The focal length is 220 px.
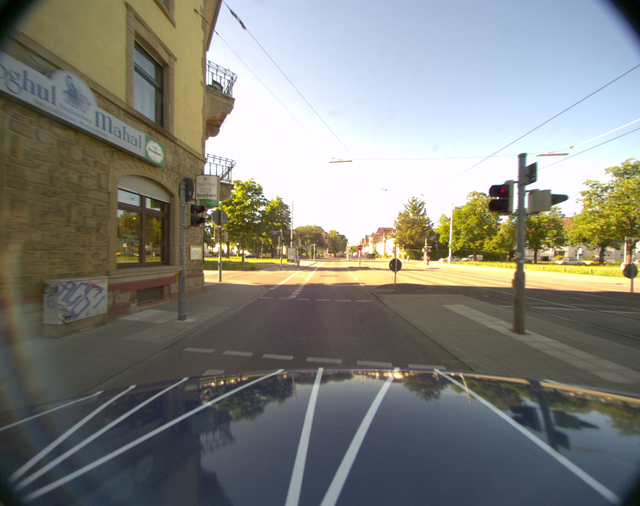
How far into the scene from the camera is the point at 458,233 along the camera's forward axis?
41.9m

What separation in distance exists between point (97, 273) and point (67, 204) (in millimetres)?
1482

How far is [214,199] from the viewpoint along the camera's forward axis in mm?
7568

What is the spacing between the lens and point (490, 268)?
2822 centimetres

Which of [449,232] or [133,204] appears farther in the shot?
[449,232]

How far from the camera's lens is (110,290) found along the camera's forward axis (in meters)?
5.20

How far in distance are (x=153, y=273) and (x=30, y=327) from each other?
2.57 m

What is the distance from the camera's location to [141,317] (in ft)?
19.0

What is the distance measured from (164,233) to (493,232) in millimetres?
46643

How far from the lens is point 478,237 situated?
3934 centimetres

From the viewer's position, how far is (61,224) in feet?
14.1

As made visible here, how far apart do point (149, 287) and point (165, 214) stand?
7.57 ft

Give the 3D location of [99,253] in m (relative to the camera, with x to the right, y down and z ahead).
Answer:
(-4.89, -0.04, 4.96)

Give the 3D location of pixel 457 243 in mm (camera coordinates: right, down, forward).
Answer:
(24972, -2163, 41273)

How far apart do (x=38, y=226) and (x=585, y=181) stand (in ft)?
106

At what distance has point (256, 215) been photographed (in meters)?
22.5

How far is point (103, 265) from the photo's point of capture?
507cm

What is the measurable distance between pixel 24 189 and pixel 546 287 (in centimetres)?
1789

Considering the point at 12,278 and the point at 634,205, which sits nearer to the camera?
the point at 12,278

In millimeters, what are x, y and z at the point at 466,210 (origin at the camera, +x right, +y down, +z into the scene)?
(25855, -7998, 40072)

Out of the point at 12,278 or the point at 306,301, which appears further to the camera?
the point at 306,301

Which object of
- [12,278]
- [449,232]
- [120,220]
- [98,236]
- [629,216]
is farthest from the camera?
[449,232]

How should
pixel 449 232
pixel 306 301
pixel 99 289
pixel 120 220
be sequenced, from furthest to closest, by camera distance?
pixel 449 232 > pixel 306 301 > pixel 120 220 > pixel 99 289
